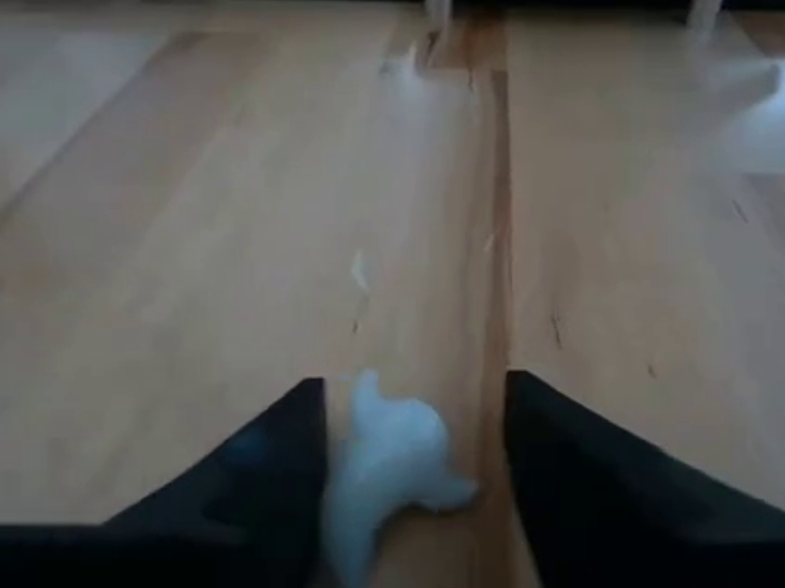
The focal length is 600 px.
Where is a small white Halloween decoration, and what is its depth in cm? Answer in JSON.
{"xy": [392, 473], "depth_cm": 9.5}
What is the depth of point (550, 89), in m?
0.206
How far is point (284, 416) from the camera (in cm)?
8.9
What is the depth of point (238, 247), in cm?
14.9
